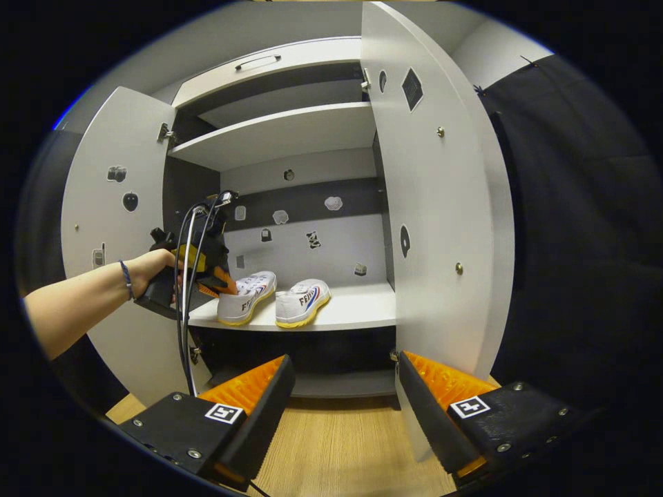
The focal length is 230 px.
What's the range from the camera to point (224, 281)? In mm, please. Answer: 379 millimetres
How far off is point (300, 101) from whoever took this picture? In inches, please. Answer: 19.6 inches
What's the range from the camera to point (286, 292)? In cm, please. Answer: 35.8 centimetres
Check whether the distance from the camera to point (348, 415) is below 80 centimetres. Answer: yep
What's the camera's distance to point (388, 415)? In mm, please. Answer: 388 millimetres
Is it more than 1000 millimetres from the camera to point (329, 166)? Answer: nope
